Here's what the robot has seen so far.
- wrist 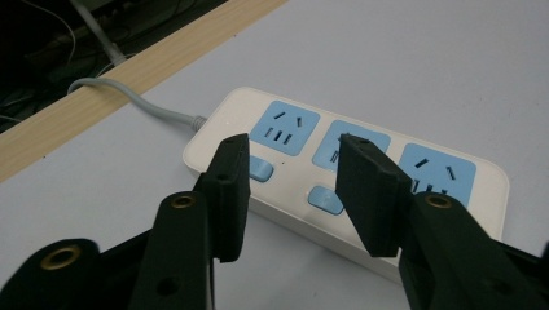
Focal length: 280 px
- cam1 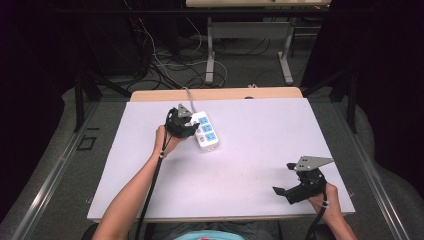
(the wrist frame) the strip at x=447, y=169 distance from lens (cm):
14.1
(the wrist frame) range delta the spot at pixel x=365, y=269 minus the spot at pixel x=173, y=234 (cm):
8.6
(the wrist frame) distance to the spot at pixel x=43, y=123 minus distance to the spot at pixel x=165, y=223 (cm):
21.3
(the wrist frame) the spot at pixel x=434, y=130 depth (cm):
19.0
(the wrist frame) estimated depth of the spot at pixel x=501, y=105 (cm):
19.4
